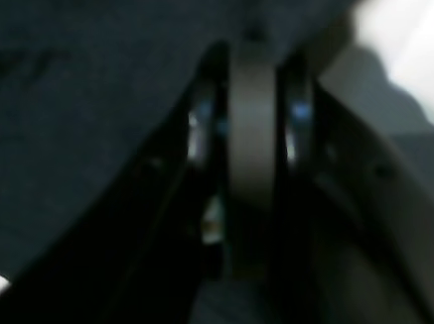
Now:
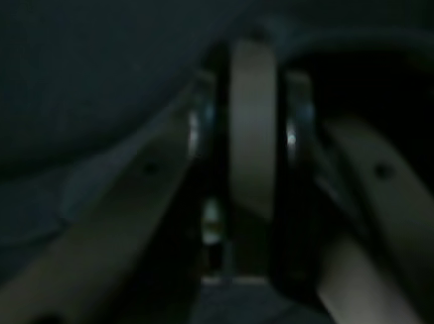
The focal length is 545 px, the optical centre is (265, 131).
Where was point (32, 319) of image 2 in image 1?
on the gripper
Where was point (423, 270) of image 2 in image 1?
on the gripper
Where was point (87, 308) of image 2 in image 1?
on the gripper
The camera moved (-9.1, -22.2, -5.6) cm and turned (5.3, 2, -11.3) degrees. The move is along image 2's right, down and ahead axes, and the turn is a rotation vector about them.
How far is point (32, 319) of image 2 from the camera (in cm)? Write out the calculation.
Match in image 1: it moves with the camera, so can't triangulate
Estimated depth ≈ 5.8 cm
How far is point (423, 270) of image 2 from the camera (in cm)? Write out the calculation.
Match in image 1: it moves with the camera, so can't triangulate
Estimated depth ≈ 6.5 cm
